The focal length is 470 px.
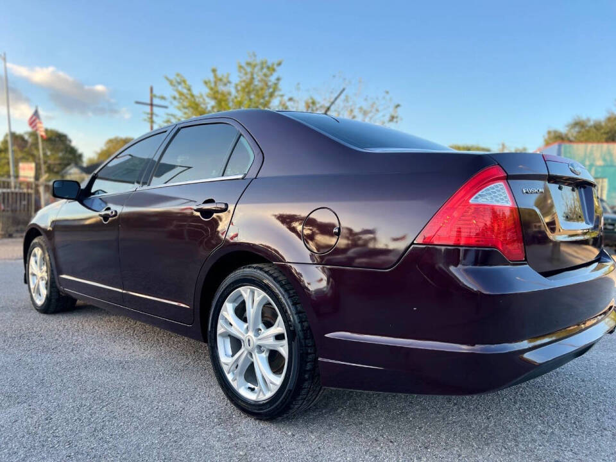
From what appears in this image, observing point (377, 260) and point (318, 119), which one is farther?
point (318, 119)

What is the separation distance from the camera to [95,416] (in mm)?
2281

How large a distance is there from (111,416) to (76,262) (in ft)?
5.83

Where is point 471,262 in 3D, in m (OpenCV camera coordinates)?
(0.59, 0.11, 1.70)

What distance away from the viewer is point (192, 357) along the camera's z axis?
3.15 meters

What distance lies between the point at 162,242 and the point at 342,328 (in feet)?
4.40

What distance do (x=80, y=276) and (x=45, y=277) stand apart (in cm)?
82

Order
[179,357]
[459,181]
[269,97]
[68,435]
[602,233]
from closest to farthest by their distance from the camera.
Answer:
[459,181] < [68,435] < [602,233] < [179,357] < [269,97]

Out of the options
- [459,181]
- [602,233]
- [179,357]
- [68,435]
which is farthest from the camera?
[179,357]

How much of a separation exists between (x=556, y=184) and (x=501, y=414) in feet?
3.82

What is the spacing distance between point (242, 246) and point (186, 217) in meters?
0.52

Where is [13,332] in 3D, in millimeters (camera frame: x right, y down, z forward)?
(-2327, 803, 3709)

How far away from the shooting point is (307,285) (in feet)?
6.63

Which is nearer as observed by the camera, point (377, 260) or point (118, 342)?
point (377, 260)

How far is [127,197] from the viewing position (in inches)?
127

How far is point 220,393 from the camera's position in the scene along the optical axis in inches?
102

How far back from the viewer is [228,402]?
248 cm

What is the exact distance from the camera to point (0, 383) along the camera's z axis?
2678 mm

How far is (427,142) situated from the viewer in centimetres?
293

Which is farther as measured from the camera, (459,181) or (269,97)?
(269,97)

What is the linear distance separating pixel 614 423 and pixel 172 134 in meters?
3.01

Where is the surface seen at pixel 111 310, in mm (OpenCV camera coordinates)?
(-1400, 571, 3355)

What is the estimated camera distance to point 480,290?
5.49 ft
